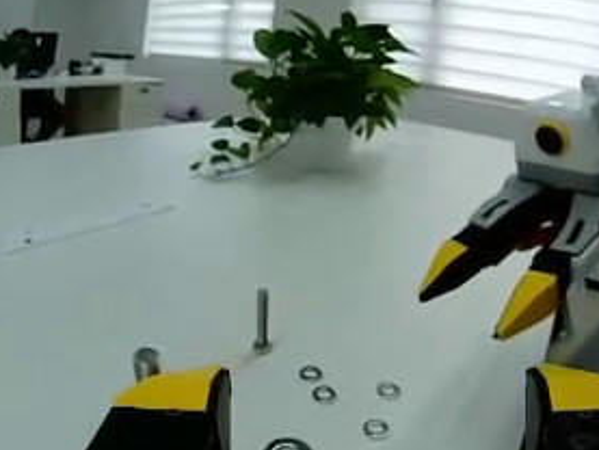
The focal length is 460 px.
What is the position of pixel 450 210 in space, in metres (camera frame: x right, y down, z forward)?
(0.287, -0.024, 0.838)

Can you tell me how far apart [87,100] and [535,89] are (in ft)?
8.332

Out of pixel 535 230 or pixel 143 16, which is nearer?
pixel 535 230

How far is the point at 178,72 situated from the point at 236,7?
2.727 feet

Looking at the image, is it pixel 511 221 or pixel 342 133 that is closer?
pixel 511 221

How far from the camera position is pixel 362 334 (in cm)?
43.6

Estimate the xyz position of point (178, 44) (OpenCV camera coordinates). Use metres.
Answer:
(-1.133, -1.587, 3.804)

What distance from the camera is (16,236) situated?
53.9 cm

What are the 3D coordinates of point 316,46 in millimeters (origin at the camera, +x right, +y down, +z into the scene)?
(33, -406, 990)

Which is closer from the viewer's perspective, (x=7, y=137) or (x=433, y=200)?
(x=433, y=200)

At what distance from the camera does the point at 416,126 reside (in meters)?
1.975

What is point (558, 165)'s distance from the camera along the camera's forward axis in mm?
280

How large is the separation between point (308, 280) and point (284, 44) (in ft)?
2.198

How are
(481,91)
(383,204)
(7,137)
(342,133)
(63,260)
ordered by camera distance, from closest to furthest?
(63,260)
(383,204)
(342,133)
(7,137)
(481,91)

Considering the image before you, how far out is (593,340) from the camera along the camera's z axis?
347 millimetres

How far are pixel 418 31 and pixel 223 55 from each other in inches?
67.42

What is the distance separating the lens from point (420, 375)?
37.6 cm

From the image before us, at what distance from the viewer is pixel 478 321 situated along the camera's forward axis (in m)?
0.463

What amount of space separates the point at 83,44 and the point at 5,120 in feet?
11.144

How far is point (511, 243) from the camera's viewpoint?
305 millimetres

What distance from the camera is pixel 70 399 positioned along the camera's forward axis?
30.2 centimetres

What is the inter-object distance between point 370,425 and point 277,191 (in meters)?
0.603

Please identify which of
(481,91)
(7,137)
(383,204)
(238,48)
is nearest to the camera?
(383,204)
